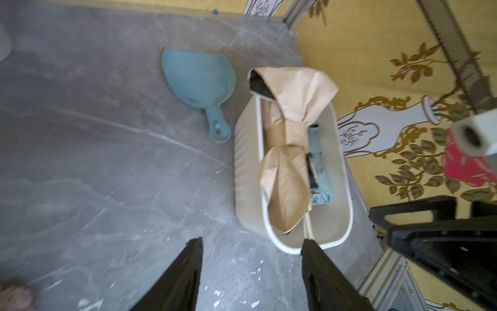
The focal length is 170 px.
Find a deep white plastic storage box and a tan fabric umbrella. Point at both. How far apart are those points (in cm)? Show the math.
Deep white plastic storage box: pixel (332, 215), depth ≈ 28.7 cm
Tan fabric umbrella: pixel (297, 91), depth ≈ 23.6 cm
Difference across the image ≈ 18.9 cm
Depth difference = 28.7 - 23.6 = 5.1 cm
Total distance = sqrt(difference across the image^2 + depth difference^2) = sqrt(18.9^2 + 5.1^2) = 19.6 cm
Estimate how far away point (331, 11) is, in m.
0.491
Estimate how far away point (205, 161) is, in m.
0.325
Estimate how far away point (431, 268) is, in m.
0.122
